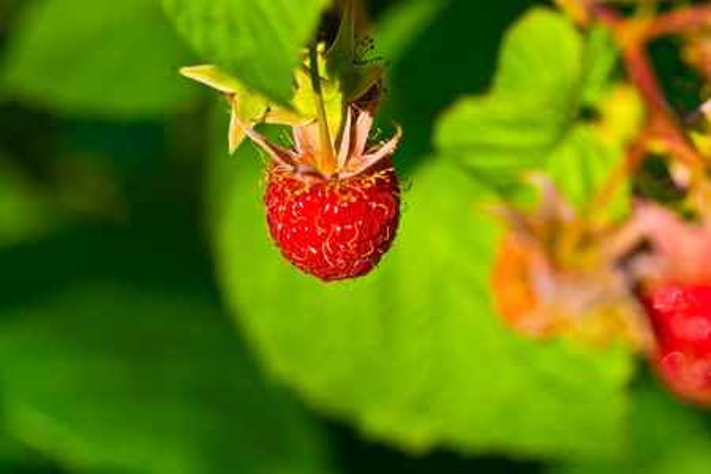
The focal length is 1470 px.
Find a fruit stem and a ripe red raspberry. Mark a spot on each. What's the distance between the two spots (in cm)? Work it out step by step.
Fruit stem: pixel (321, 117), depth ≈ 13.8 cm
Ripe red raspberry: pixel (334, 220), depth ≈ 15.3 cm
Offset across the image ≈ 1.0 cm
Depth offset = 15.3 − 13.8 = 1.5 cm
Straight-line distance = √(offset across the image² + depth offset²) = √(1.0² + 1.5²) = 1.8 cm
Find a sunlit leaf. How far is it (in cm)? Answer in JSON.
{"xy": [544, 111], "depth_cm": 17.6}
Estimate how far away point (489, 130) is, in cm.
17.6
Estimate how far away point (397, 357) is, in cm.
25.4
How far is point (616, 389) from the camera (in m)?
0.24
